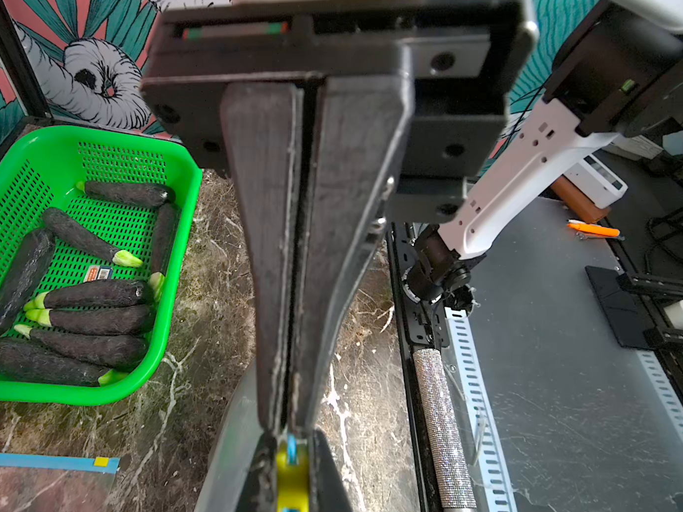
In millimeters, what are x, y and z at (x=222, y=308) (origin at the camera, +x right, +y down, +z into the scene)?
(-187, 76, 495)

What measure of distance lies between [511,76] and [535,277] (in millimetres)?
727

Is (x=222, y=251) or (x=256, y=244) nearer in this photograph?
(x=256, y=244)

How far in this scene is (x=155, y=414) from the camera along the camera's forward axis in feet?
1.291

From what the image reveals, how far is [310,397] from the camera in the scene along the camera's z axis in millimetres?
79

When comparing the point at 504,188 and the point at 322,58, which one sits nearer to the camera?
the point at 322,58

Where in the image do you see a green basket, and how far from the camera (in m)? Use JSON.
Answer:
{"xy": [9, 393], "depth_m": 0.281}

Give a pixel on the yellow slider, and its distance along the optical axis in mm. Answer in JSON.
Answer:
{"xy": [291, 478], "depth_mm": 79}

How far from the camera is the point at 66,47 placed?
1.821 feet

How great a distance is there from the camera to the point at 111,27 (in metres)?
0.538

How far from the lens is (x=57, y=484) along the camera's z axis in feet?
1.077

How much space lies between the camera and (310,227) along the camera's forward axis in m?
0.077

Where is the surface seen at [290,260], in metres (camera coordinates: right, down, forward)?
(-0.012, 0.001, 0.076)

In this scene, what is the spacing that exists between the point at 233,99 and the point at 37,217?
0.590m

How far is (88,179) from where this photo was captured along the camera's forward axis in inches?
20.67

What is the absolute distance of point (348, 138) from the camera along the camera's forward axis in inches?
2.98

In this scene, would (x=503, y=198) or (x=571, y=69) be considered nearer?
(x=571, y=69)

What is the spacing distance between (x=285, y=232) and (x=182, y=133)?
4.9 centimetres

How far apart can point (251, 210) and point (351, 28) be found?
0.050 meters
